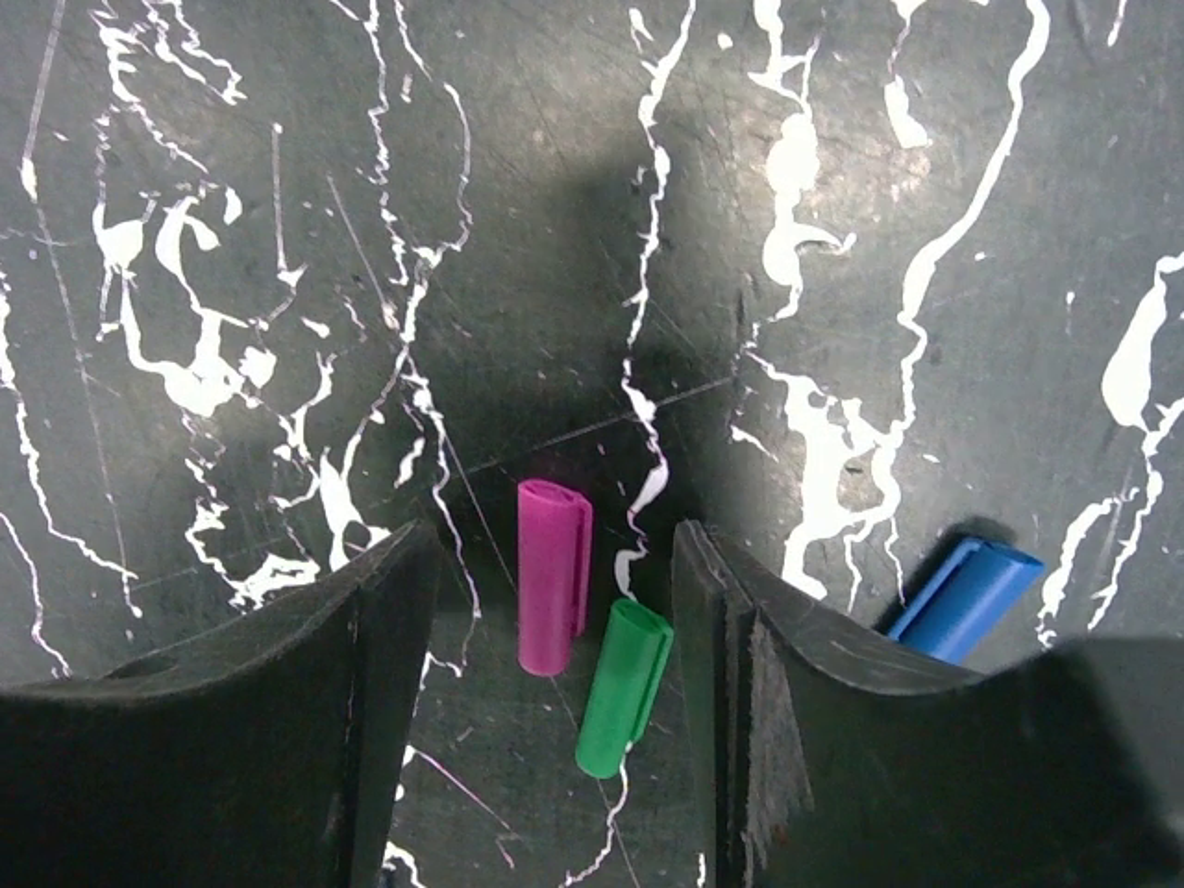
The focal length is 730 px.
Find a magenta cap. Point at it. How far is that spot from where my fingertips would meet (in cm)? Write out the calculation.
Where the fingertips would meet: pixel (553, 533), depth ≈ 14.9 cm
Magenta cap: pixel (550, 574), depth ≈ 14.6 cm
Forward = object depth − fingertip depth = 14.6 − 14.9 = -0.3 cm
Right of the fingertips ≈ 0.0 cm
Down from the fingertips ≈ 0.8 cm
Distance = √(forward² + right² + down²) = √((-0.3)² + 0.0² + 0.8²) = 0.9 cm
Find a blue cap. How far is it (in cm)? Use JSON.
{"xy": [966, 596], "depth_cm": 14.3}
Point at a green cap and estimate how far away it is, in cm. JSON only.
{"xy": [620, 687], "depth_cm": 15.3}
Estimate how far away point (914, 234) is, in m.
0.130
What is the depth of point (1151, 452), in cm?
14.0
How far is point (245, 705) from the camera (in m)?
0.061
